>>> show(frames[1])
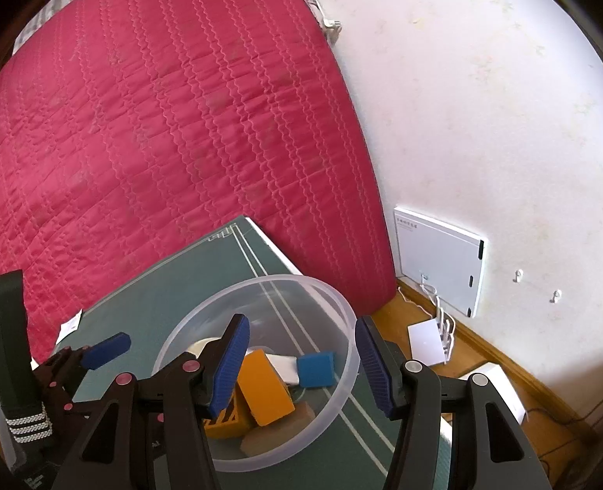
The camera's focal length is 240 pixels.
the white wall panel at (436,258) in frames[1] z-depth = 0.762 m
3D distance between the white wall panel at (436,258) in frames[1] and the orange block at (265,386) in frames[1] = 0.795 m
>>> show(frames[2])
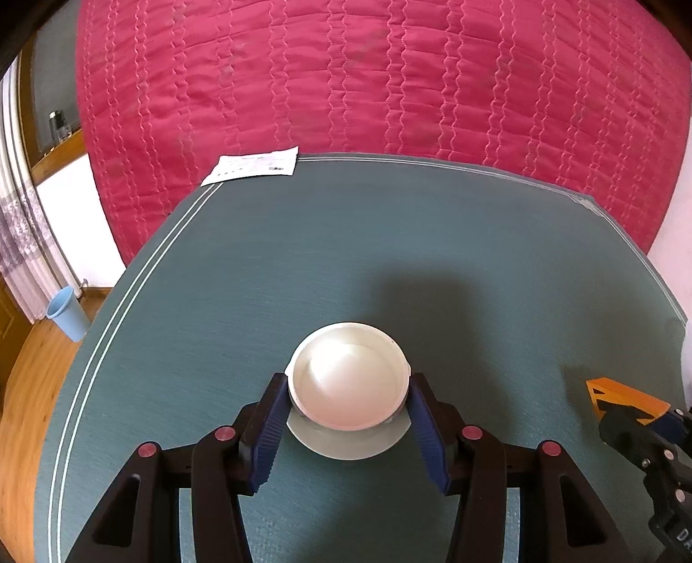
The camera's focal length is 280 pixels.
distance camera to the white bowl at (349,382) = 0.109 m
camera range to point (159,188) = 0.507 m
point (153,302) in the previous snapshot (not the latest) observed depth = 0.416 m
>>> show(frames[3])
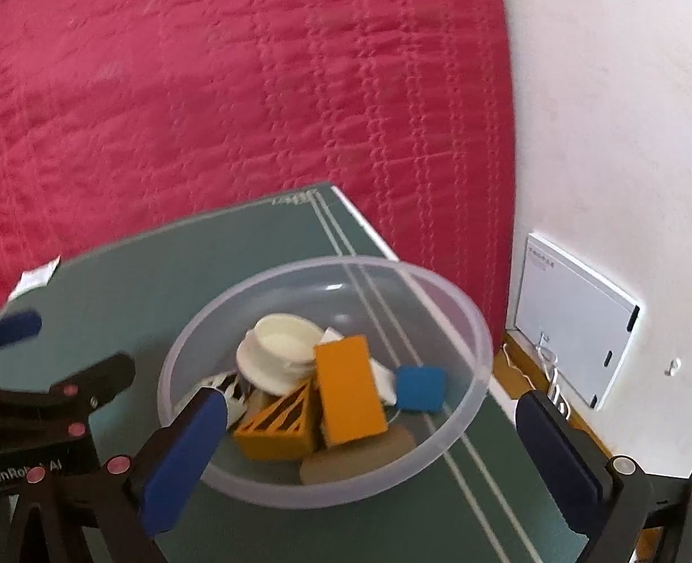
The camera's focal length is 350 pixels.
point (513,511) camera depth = 0.132 m
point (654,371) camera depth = 0.485 m
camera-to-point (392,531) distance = 0.137 m
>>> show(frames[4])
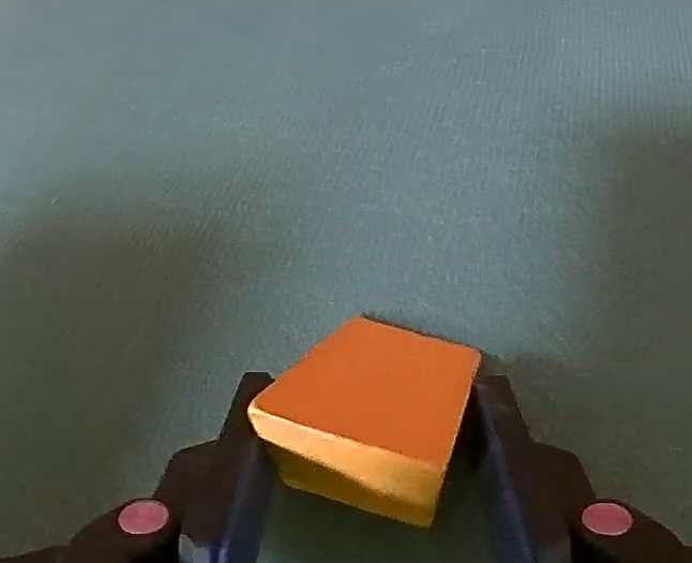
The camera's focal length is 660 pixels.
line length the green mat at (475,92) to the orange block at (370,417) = 0.122 m
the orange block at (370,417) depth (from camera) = 0.105 m
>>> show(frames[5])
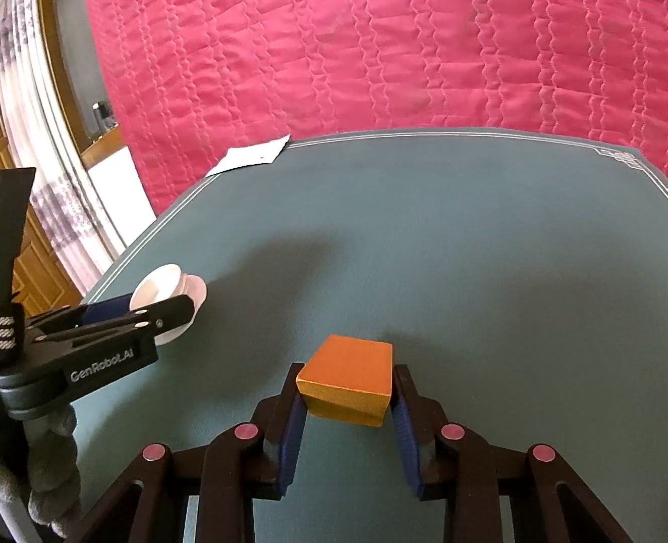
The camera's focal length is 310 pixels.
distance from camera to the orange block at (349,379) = 0.103 m
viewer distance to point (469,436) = 0.070 m
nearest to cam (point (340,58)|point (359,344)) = point (359,344)
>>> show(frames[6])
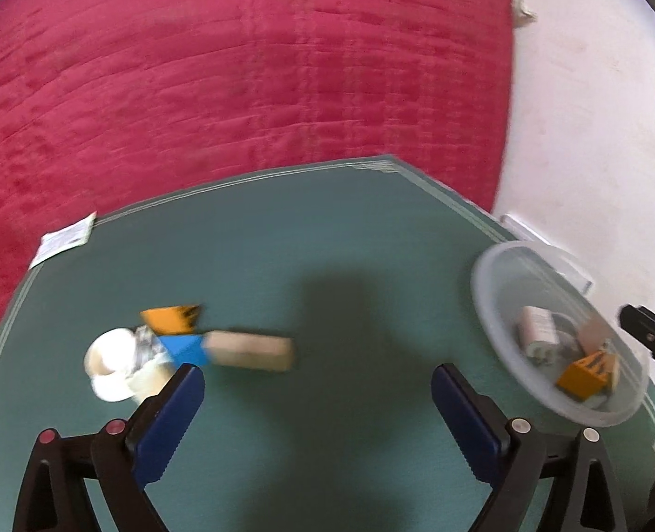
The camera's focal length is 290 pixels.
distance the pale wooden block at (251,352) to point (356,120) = 0.560 m
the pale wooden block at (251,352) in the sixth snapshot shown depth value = 0.179 m
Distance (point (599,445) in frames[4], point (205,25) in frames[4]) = 0.204 m
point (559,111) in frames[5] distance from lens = 0.372 m
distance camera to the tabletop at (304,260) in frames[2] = 0.236 m
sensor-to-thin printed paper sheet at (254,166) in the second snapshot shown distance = 0.402 m
